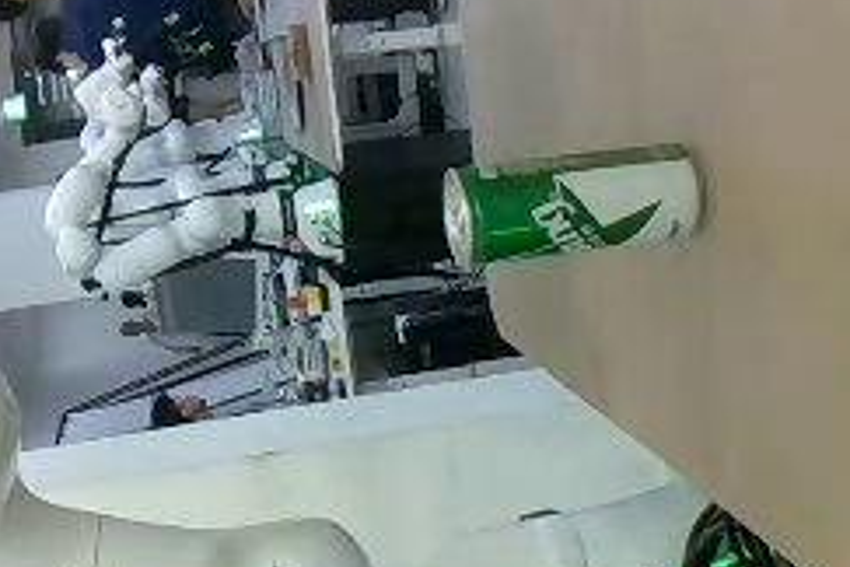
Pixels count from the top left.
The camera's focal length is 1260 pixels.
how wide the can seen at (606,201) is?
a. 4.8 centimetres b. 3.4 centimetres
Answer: a
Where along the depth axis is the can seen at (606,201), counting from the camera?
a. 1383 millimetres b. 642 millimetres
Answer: b
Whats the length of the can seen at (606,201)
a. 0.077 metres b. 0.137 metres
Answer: b
